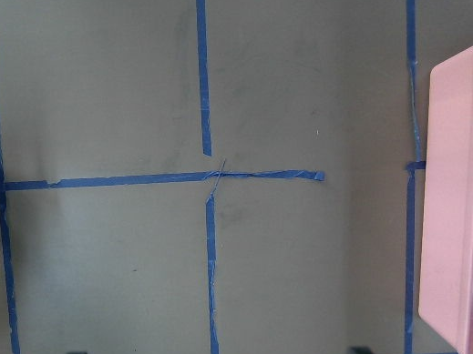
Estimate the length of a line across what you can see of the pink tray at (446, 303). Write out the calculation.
True span ≈ 29.8 cm
Opposite edges: (445, 61), (445, 339)
Apparent span = 339 − 61 = 278 px
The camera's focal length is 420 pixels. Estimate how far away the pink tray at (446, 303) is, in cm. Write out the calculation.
Depth = focal length × true span / apparent span = 420 × 29.8 / 278 = 45.0 cm
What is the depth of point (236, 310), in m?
0.51
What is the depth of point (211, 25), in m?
0.48
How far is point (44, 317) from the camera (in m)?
0.51
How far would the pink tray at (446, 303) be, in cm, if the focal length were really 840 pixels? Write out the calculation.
Depth = focal length × true span / apparent span = 840 × 29.8 / 278 = 90.0 cm
